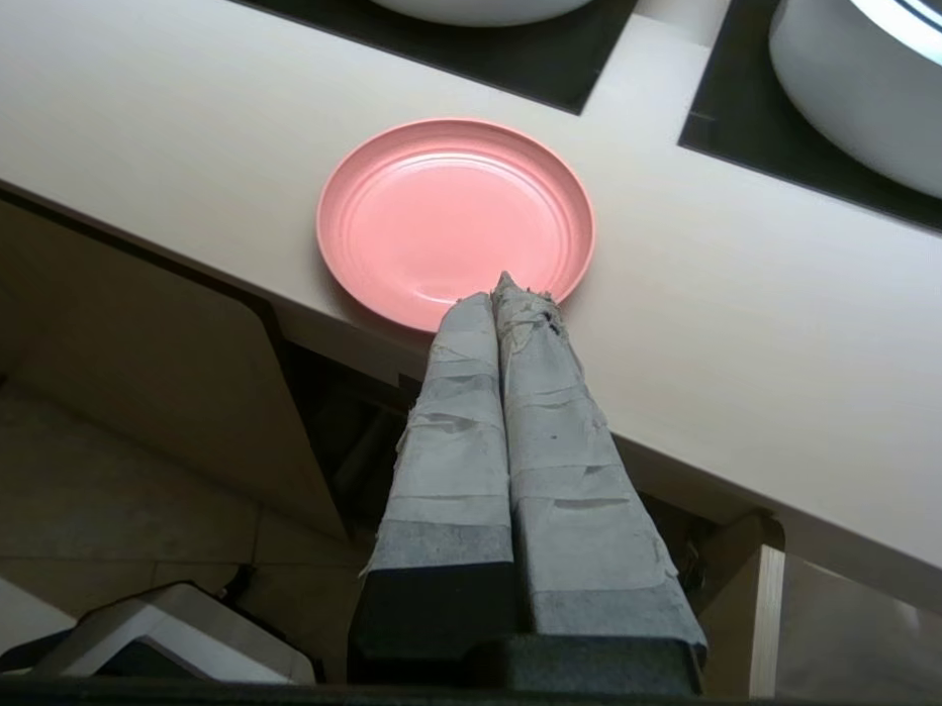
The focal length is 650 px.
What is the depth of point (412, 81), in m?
0.548
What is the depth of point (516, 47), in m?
0.572
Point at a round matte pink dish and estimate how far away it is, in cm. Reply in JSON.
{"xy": [455, 204], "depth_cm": 48.5}
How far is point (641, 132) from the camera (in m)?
0.530
